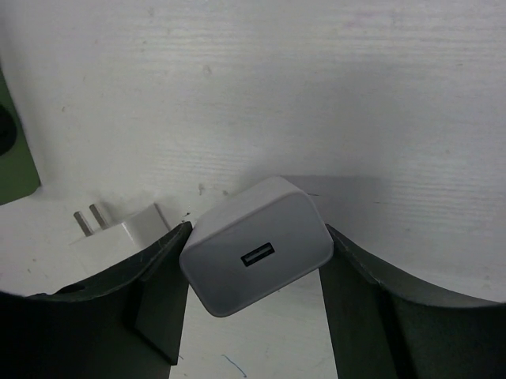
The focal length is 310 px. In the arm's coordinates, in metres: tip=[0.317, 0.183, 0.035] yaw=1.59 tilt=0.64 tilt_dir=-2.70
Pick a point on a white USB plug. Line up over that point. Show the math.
White USB plug: at (109, 244)
Spot straight below the gripper: (256, 231)
Error right in the image ≈ -0.088 m
Error up in the image ≈ -0.018 m
Image right, in the arm's axes = (cos(yaw), sin(yaw)) = (cos(1.59), sin(1.59)) = (-0.019, 1.000)
Image up, in the arm's axes = (-sin(yaw), cos(yaw)) = (-1.000, -0.019)
Move = error right * image right + error up * image up = -0.088 * (-0.019, 1.000) + (-0.018) * (-1.000, -0.019) = (0.020, -0.088) m
Target = tip + move = (0.317, 0.183) + (0.020, -0.088) = (0.337, 0.095) m
Distance to move = sqrt(0.020^2 + (-0.088)^2) = 0.090 m
Lined up before the move (within 0.02 m)? 0.090 >= 0.02, so no
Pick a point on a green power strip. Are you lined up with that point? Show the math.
Green power strip: at (20, 181)
Spot straight below the gripper: (256, 231)
Error right in the image ≈ -0.171 m
Error up in the image ≈ 0.009 m
Image right, in the arm's axes = (cos(yaw), sin(yaw)) = (cos(1.59), sin(1.59)) = (-0.019, 1.000)
Image up, in the arm's axes = (-sin(yaw), cos(yaw)) = (-1.000, -0.019)
Move = error right * image right + error up * image up = -0.171 * (-0.019, 1.000) + 0.009 * (-1.000, -0.019) = (-0.006, -0.171) m
Target = tip + move = (0.317, 0.183) + (-0.006, -0.171) = (0.311, 0.012) m
Distance to move = sqrt((-0.006)^2 + (-0.171)^2) = 0.171 m
Lined up (within 0.02 m)? 0.171 >= 0.02, so no
